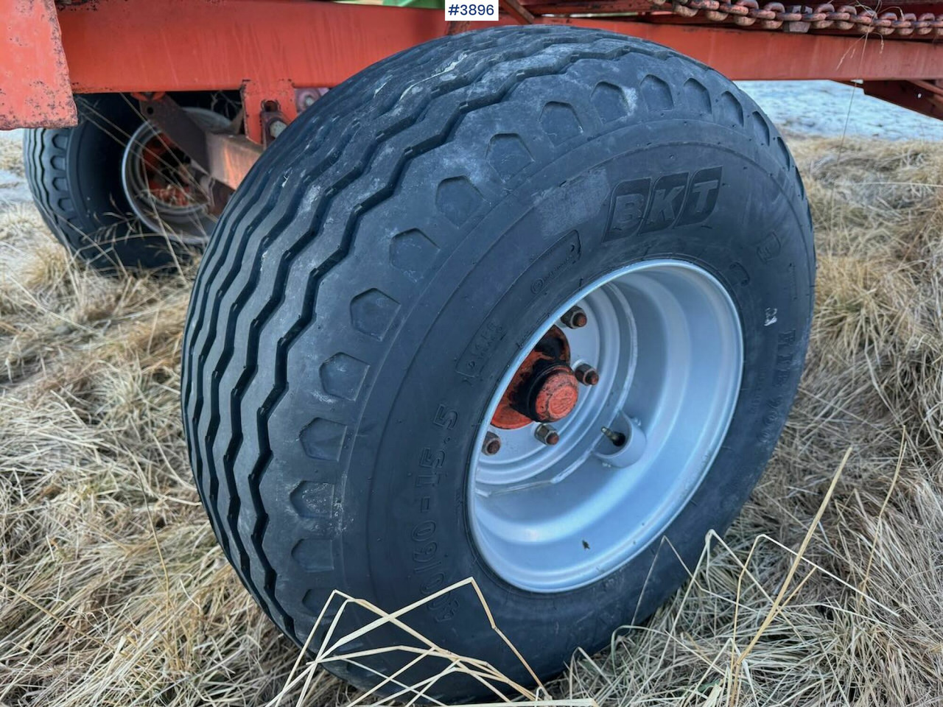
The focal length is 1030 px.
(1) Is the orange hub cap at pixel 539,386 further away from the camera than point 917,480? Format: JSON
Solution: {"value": false}
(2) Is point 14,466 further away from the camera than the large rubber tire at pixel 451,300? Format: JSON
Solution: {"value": true}
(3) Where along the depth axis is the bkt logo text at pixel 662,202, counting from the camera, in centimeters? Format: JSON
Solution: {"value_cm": 144.1}
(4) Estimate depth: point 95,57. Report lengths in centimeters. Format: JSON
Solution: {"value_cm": 147.1}
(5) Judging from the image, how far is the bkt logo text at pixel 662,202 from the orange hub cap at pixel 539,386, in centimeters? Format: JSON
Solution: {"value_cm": 35.0}
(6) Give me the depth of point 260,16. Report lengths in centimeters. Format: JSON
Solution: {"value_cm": 159.3}
